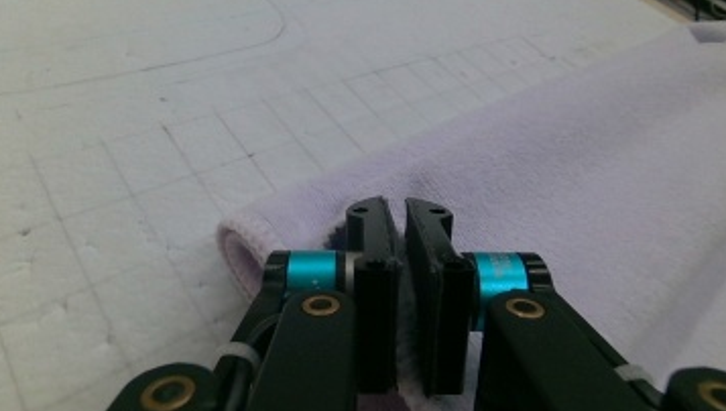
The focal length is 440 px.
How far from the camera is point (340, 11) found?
23.4 centimetres

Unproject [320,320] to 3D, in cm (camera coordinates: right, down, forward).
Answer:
(-0.7, 1.7, 6.7)

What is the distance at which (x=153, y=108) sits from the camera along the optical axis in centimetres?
15.4

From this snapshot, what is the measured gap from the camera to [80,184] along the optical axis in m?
0.127

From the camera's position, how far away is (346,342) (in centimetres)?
6.1

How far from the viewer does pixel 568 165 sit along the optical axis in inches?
6.91

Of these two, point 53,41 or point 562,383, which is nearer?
point 562,383

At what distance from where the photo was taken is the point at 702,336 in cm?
14.7

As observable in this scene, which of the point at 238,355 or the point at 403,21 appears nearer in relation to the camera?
the point at 238,355

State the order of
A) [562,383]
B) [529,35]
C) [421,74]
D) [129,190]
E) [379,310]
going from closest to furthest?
1. [562,383]
2. [379,310]
3. [129,190]
4. [421,74]
5. [529,35]

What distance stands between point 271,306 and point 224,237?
1.43 inches

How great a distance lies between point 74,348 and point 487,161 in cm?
13.8

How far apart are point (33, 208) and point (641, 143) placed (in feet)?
0.749

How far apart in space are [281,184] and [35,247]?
0.070 metres

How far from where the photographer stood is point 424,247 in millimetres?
87

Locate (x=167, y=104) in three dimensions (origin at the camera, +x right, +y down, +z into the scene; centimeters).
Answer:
(-7.0, -3.6, 15.7)

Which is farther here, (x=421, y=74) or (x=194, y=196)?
(x=421, y=74)

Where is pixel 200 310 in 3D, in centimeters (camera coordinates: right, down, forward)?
(-4.2, 2.7, 11.3)

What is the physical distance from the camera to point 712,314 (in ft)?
0.517

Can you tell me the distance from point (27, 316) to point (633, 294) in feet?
0.558

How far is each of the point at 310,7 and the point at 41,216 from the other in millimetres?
164

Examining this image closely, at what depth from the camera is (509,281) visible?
3.20 inches

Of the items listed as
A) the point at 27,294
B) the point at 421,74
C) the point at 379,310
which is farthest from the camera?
the point at 421,74
